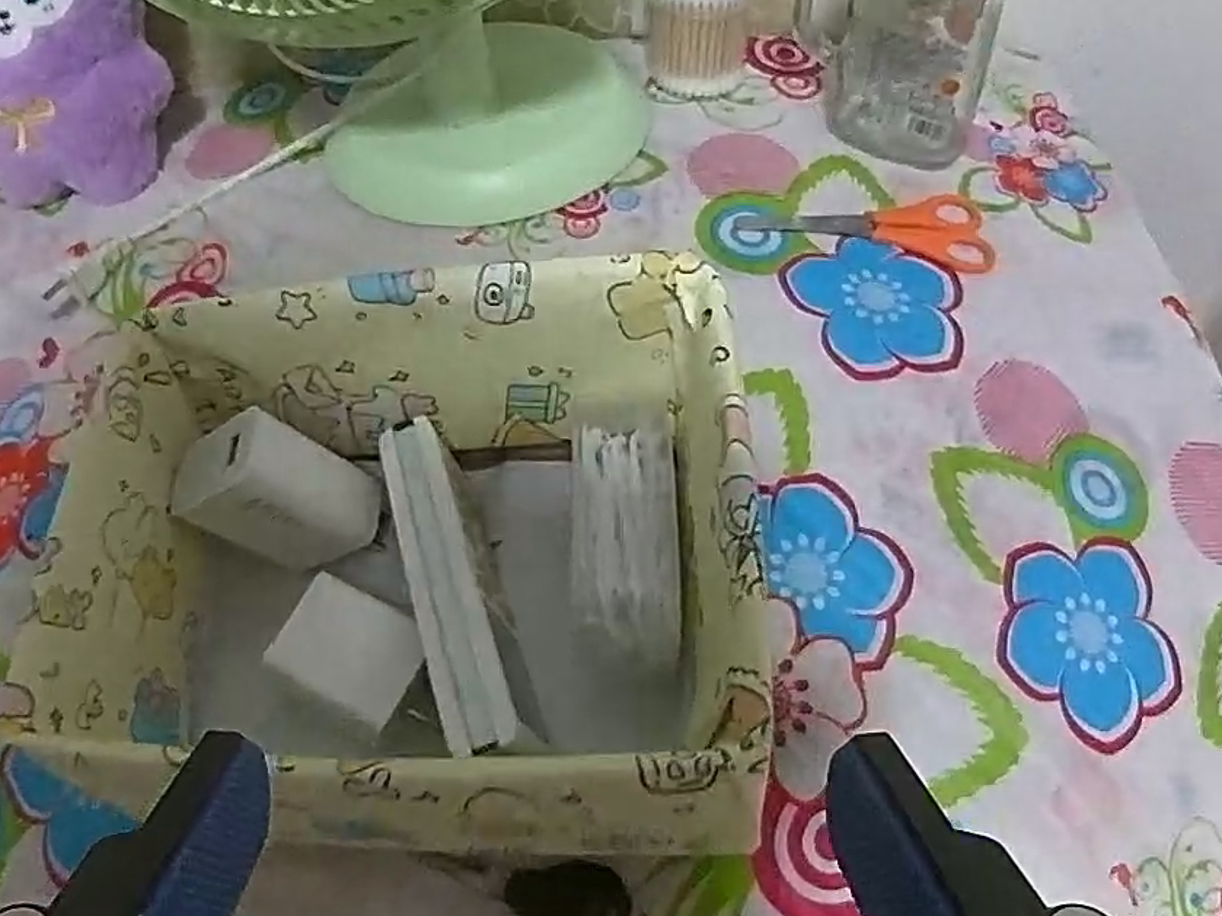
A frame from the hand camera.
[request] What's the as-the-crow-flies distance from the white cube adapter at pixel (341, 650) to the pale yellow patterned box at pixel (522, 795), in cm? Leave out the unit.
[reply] 10.7
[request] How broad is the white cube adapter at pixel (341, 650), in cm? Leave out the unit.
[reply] 4.5
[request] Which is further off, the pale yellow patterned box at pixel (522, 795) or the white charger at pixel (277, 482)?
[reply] white charger
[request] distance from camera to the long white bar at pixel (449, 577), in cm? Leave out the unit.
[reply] 26.6
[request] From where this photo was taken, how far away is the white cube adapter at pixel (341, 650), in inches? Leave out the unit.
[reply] 10.8
